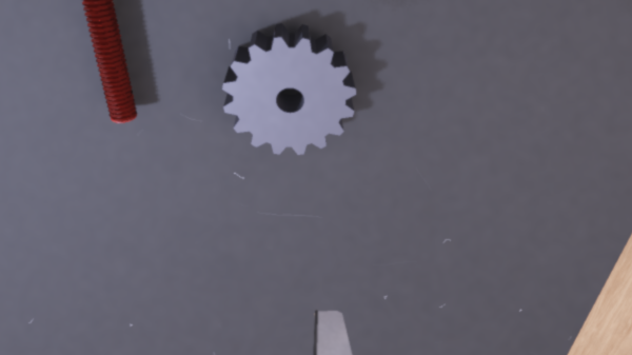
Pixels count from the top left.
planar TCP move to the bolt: left: 4.9 centimeters and up: 4.0 centimeters
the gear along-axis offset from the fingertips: 11.5 centimeters
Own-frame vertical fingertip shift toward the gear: up
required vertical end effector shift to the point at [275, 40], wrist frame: up: 3.0 centimeters
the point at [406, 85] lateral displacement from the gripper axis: right: 8.2 centimeters
